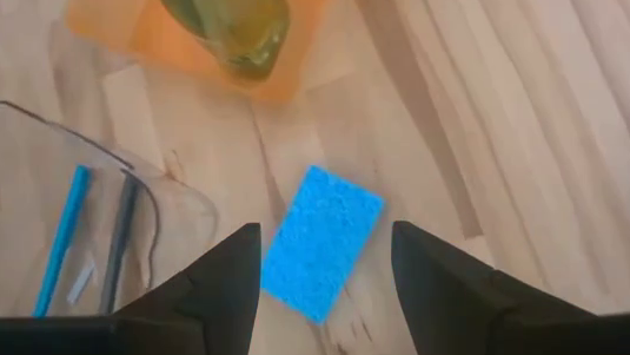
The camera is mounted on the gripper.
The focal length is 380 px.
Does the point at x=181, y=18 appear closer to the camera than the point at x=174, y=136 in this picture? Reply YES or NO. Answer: YES
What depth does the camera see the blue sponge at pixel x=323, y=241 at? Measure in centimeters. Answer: 28.9cm
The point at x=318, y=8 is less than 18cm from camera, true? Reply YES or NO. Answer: NO
